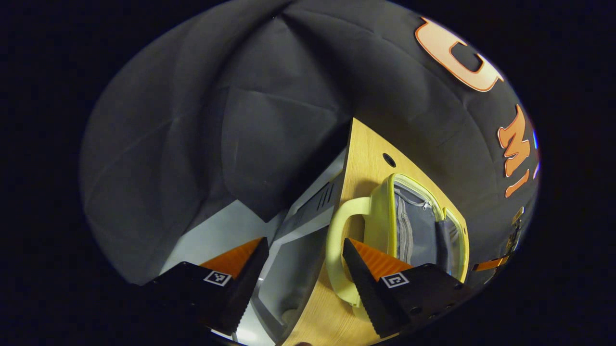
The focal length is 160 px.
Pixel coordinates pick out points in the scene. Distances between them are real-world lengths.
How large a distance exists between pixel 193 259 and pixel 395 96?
1.22m

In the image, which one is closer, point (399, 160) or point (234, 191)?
point (399, 160)

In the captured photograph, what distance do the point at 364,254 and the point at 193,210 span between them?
0.74m

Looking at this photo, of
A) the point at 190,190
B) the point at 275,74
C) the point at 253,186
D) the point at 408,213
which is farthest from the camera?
the point at 253,186

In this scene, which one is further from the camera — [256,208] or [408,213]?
[256,208]

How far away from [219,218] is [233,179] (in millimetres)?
349

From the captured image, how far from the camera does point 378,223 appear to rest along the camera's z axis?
16.6 cm

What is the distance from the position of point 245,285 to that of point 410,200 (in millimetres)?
311

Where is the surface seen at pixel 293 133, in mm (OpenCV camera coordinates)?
(-47, -170, 524)

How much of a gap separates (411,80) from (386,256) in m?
0.49

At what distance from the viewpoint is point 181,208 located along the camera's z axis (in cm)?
44.3

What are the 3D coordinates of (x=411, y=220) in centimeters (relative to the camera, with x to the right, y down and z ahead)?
(19.4, 9.4, 22.8)

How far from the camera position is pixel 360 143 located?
15.38 inches

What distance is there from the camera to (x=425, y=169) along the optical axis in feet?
1.72

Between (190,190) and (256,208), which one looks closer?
(190,190)

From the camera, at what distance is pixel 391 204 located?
16.1cm

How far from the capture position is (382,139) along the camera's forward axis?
19.94 inches

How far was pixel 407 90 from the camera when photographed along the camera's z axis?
316 mm

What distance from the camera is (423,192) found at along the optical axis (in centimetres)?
26.6

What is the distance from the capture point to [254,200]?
79.3 cm

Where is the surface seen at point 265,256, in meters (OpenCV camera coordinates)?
(-0.040, 0.089, 0.126)

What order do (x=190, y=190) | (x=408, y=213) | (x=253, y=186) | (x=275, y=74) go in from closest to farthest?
(x=408, y=213) < (x=275, y=74) < (x=190, y=190) < (x=253, y=186)

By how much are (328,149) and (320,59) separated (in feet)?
1.30
